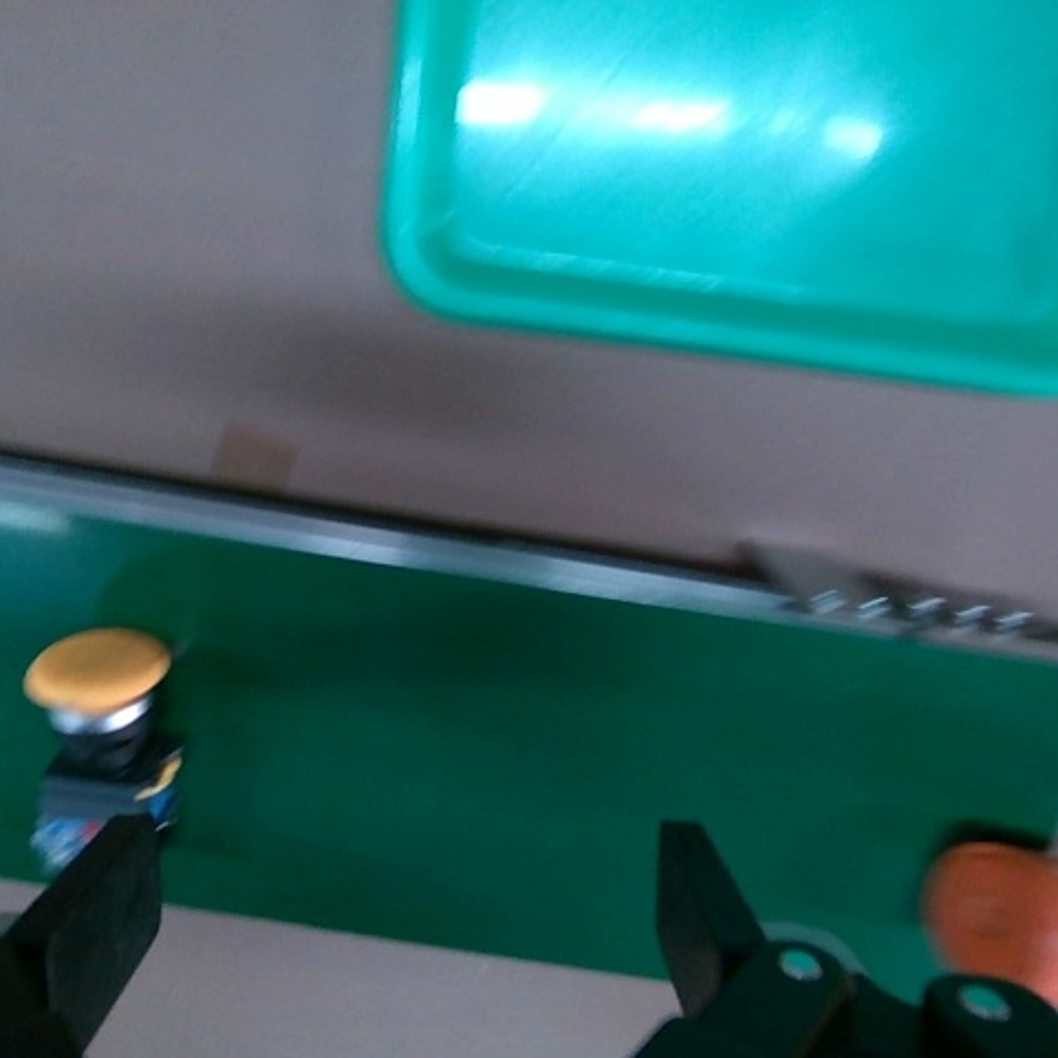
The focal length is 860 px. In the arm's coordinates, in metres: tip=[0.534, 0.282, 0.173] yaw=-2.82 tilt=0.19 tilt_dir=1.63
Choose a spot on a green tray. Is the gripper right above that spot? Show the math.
Green tray: at (904, 188)
Spot straight below the gripper: (452, 617)
Offset right in the image ≈ 0.151 m
Offset up in the image ≈ 0.130 m
Image right, in the arm's axes = (cos(yaw), sin(yaw)) = (cos(-2.82), sin(-2.82)) = (-0.949, -0.316)
Image up, in the arm's axes = (-sin(yaw), cos(yaw)) = (0.316, -0.949)
Move = offset right × image right + offset up × image up = 0.151 × (-0.949, -0.316) + 0.130 × (0.316, -0.949) = (-0.102, -0.171) m
New position = tip + move = (0.534, 0.282) + (-0.102, -0.171) = (0.432, 0.111) m
Length of the move = √((-0.102)² + (-0.171)²) = 0.199 m
Lined up (within 0.02 m)? 0.199 ≥ 0.02, so no
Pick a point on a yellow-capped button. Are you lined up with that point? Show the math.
Yellow-capped button: at (98, 671)
Spot straight below the gripper: (452, 617)
Offset right in the image ≈ -0.110 m
Offset up in the image ≈ -0.013 m
Image right, in the arm's axes = (cos(yaw), sin(yaw)) = (cos(-2.82), sin(-2.82)) = (-0.949, -0.316)
Image up, in the arm's axes = (-sin(yaw), cos(yaw)) = (0.316, -0.949)
Move = offset right × image right + offset up × image up = -0.110 × (-0.949, -0.316) + (-0.013) × (0.316, -0.949) = (0.100, 0.047) m
New position = tip + move = (0.534, 0.282) + (0.100, 0.047) = (0.634, 0.329) m
Length of the move = √(0.100² + 0.047²) = 0.110 m
Lined up (within 0.02 m)? 0.110 ≥ 0.02, so no
